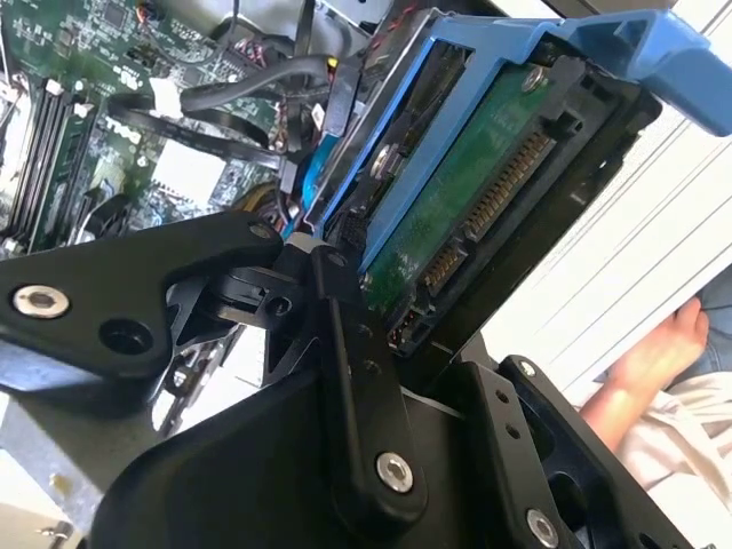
- the disk at (480, 195)/pixel (37, 206) closer to camera: the disk at (480, 195)
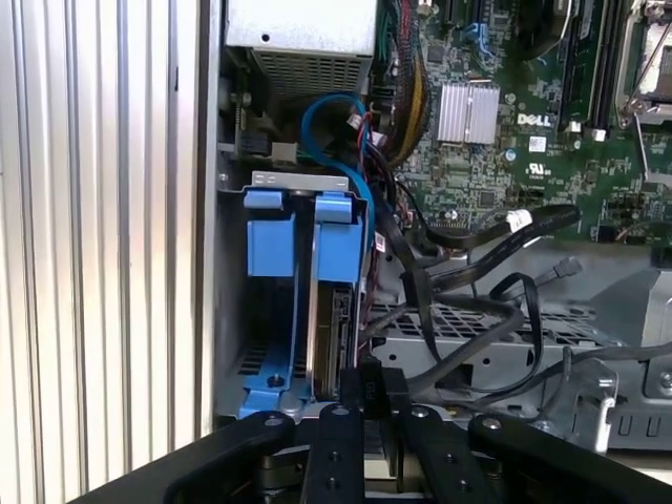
- pixel (158, 109)/the disk at (338, 347) closer to camera: the disk at (338, 347)
